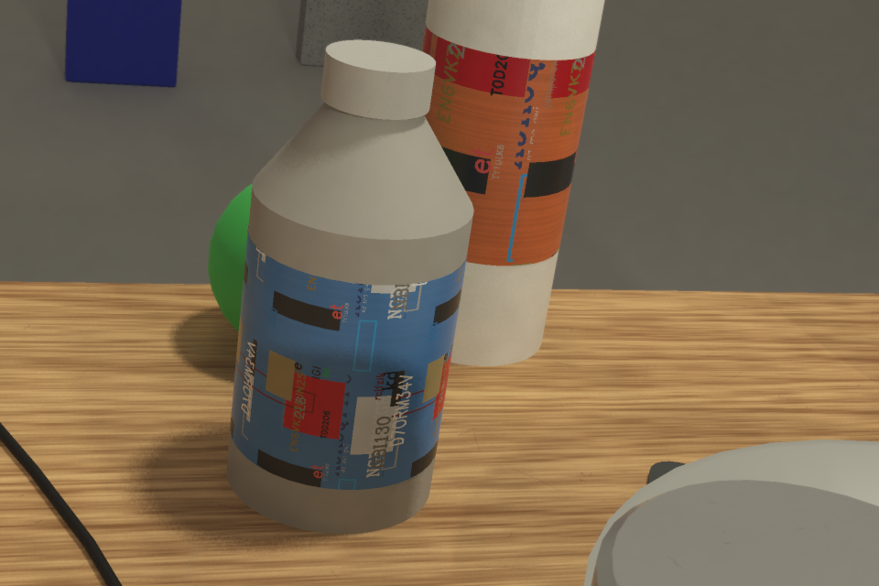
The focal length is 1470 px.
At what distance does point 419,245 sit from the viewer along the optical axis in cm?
39.3

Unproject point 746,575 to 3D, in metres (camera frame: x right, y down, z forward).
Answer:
(0.045, 0.041, 0.217)

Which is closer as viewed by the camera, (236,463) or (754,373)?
(236,463)

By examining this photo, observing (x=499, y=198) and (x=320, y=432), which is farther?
(x=499, y=198)

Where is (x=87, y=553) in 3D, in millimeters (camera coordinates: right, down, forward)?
(-95, 71, 400)

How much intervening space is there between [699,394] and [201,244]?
177.7 cm

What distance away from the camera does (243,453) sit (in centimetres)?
42.8

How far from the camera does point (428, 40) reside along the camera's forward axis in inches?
19.92

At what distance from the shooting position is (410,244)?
0.391 metres

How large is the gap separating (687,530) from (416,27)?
10.079 feet

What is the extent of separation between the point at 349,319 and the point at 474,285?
0.131 m

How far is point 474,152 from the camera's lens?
1.646ft

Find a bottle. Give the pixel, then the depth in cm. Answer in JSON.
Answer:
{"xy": [350, 303], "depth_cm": 39.4}

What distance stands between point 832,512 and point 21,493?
0.261 m

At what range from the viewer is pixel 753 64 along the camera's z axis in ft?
12.394

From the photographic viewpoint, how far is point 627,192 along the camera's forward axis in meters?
2.737

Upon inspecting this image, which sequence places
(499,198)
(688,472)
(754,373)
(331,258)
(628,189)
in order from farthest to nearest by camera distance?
(628,189), (754,373), (499,198), (688,472), (331,258)

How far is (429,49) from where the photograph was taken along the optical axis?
1.655 feet
